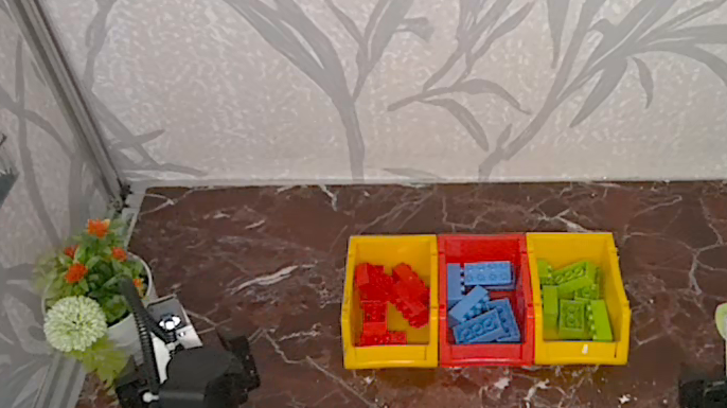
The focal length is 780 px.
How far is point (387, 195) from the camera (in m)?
1.226
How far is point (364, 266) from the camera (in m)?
1.019
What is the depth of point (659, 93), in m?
1.150
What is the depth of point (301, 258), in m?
1.144
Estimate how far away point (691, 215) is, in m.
1.202
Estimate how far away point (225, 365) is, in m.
0.699
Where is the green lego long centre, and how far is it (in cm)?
(565, 316), 104.4 cm
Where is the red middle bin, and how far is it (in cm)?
(457, 250), 111.2 cm
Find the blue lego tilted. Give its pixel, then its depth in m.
(479, 318), 1.036 m
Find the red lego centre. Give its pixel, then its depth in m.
(377, 288), 1.040 m
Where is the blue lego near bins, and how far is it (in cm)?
(475, 273), 107.9 cm
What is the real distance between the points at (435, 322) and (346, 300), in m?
0.118
